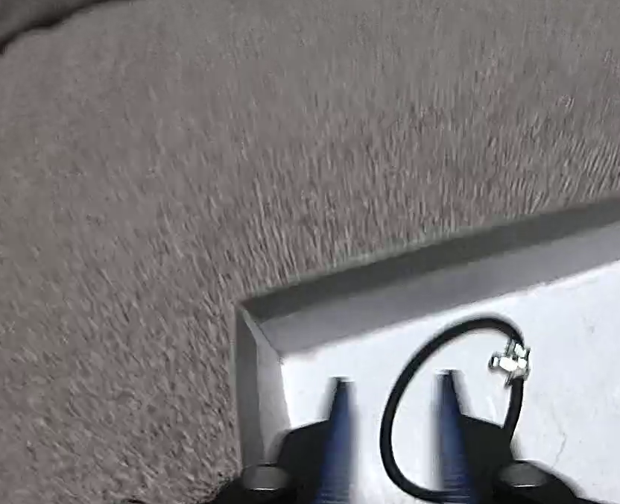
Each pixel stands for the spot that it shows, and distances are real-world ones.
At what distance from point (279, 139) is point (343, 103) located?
3.9 cm

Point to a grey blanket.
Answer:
(247,156)

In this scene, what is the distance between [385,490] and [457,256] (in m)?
0.072

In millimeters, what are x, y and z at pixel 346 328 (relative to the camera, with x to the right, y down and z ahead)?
(11, 24, 143)

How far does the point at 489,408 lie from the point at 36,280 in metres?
0.215

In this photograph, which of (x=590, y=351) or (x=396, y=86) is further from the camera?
(x=396, y=86)

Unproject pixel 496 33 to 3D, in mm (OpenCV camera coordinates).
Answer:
(112, -141, 250)

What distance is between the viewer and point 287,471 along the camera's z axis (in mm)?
87

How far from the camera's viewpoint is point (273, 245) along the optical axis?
18.4 centimetres

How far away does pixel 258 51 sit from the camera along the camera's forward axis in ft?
0.927

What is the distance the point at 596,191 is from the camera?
163 millimetres

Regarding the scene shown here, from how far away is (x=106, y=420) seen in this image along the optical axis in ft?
0.511

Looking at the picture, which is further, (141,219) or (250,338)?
(141,219)

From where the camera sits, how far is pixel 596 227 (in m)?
0.129

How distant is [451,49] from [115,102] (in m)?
0.222

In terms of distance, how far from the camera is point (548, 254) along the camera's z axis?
0.438 ft

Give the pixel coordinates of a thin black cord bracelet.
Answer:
(393, 402)

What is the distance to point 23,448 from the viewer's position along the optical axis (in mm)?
155

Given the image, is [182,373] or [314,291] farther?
[182,373]
